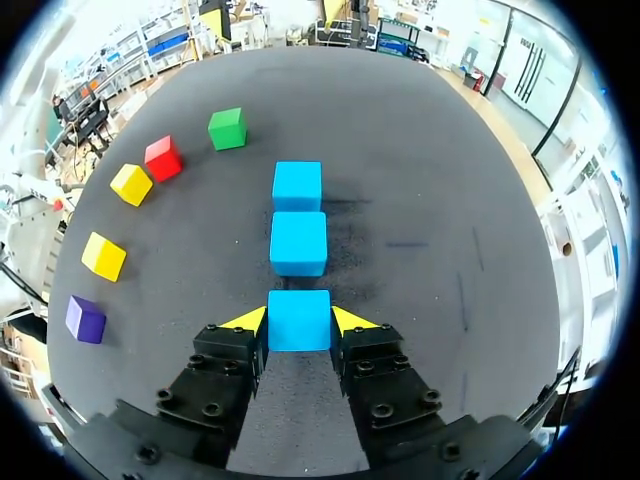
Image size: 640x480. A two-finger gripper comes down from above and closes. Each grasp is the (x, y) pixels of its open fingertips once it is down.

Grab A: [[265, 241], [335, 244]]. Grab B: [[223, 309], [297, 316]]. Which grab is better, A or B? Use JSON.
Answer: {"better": "A", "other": "misses"}

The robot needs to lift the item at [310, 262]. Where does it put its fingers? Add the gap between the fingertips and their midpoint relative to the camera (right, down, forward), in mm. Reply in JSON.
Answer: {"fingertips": [[259, 250], [341, 250]], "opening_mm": 52, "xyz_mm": [-4, 11, 134]}

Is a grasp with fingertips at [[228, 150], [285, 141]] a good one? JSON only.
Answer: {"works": false, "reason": "slips"}

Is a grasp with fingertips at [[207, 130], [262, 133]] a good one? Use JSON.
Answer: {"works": true}

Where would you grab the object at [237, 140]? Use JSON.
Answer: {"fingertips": [[205, 140], [255, 129]]}

